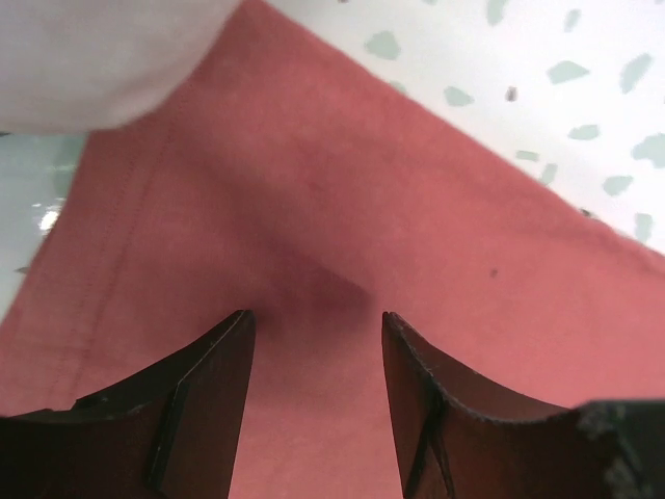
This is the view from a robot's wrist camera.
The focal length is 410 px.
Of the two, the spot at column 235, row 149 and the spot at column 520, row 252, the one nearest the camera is the spot at column 235, row 149.
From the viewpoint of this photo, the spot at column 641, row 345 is 21 cm away.
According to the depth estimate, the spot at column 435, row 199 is 16 cm from the camera.
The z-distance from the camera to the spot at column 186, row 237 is 14 cm.
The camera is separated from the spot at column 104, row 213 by 13 cm.
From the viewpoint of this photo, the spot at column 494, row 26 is 14 cm away.
